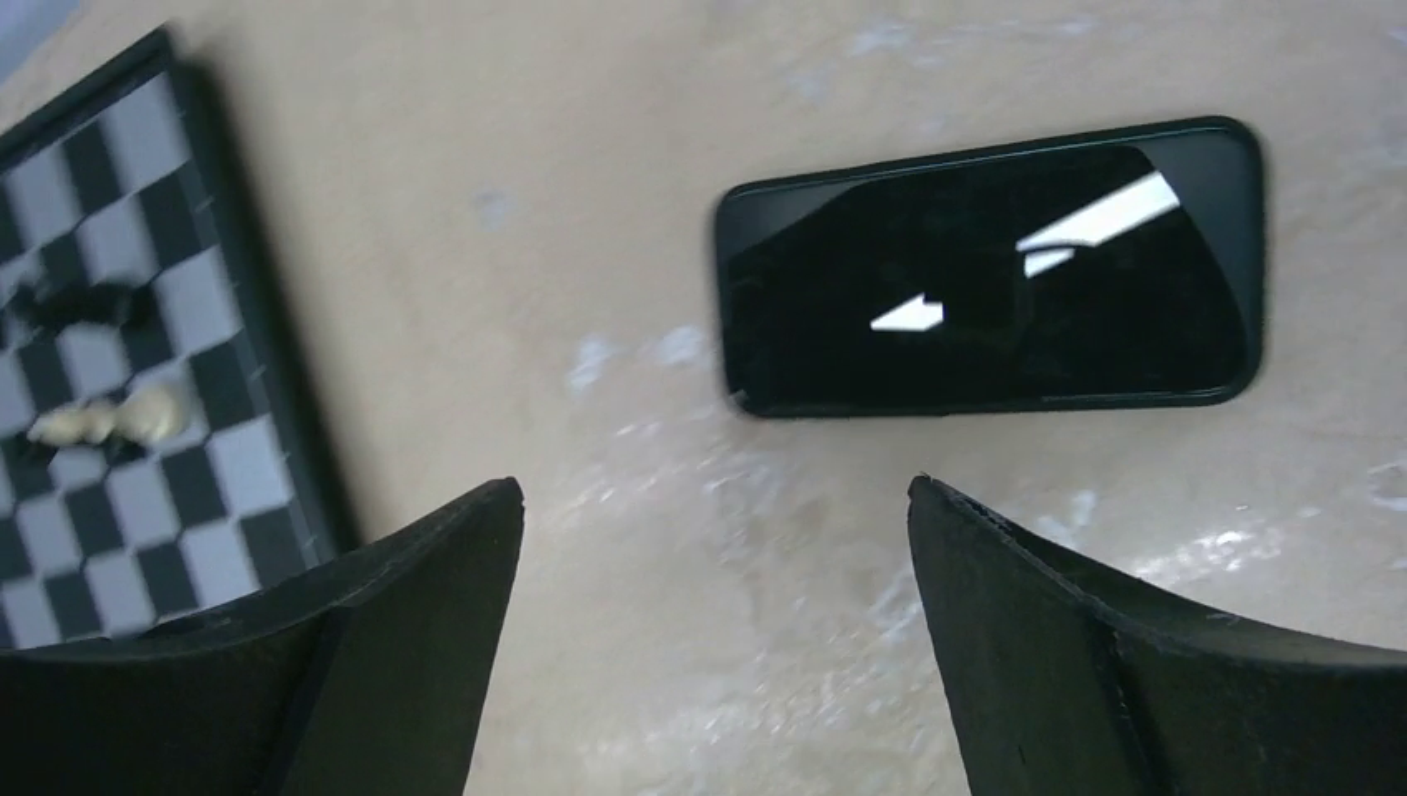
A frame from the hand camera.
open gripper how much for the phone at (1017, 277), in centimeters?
About 7.4 centimeters.
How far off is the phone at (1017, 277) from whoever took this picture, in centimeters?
The depth is 20.4 centimeters.
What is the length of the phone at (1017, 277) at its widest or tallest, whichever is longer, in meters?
0.150 meters.
